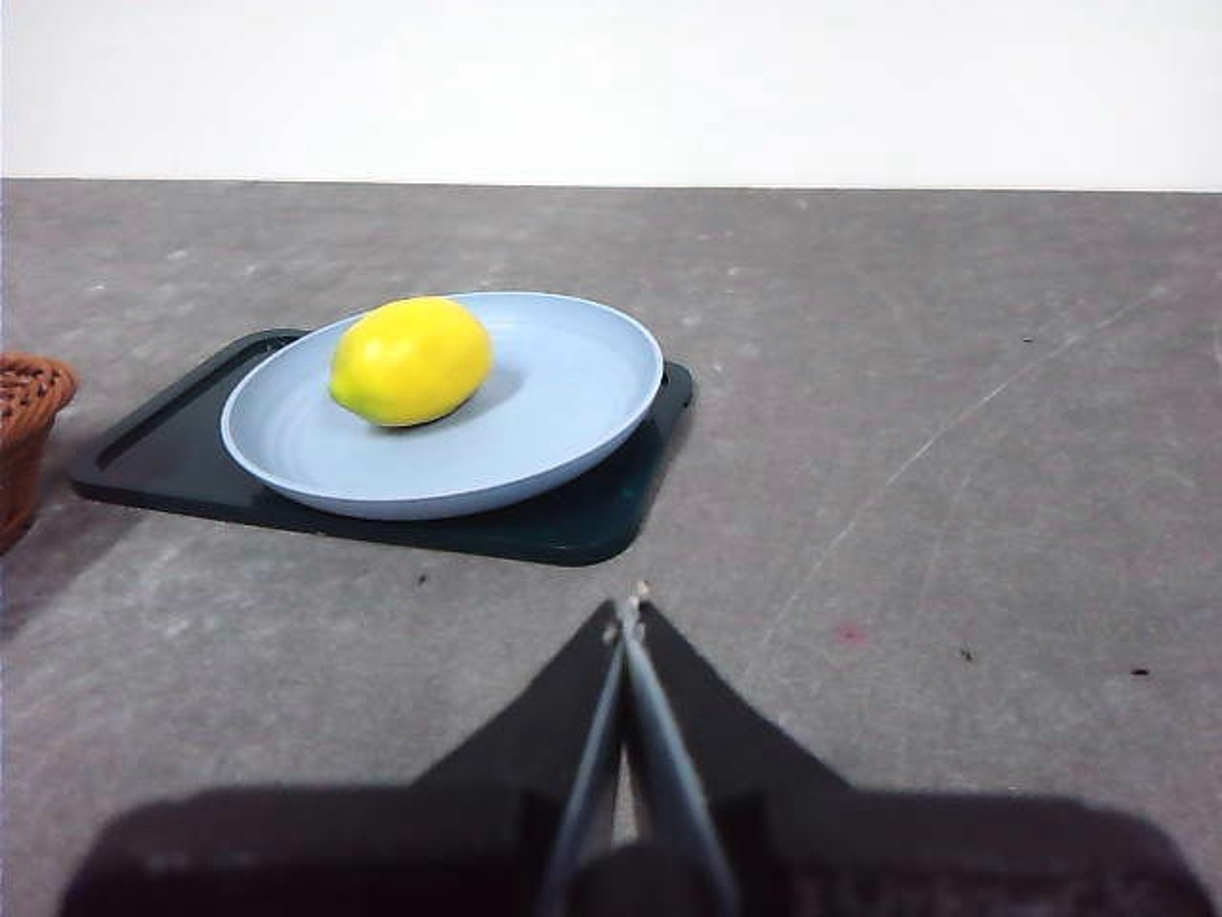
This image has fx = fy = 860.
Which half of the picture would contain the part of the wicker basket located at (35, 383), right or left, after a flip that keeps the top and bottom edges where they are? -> Right.
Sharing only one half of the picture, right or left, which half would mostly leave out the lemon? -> Right.
